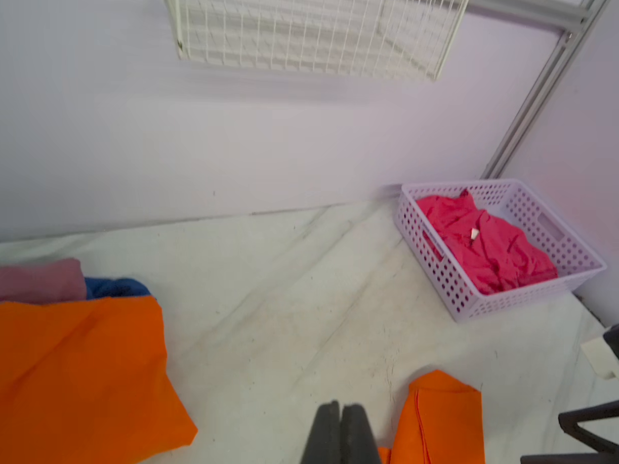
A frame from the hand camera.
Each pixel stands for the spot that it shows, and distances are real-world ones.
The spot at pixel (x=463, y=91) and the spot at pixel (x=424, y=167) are 15.9cm apart.
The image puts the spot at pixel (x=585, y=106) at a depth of 60.4cm.
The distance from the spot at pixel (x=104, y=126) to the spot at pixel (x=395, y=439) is 51.3cm.
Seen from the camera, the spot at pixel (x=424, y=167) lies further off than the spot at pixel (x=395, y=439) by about 29.7cm.
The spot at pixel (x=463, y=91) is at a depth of 60.5cm.
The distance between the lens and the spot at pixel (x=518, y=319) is 57.3cm.
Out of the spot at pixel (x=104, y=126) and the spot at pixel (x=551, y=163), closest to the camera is the spot at pixel (x=104, y=126).
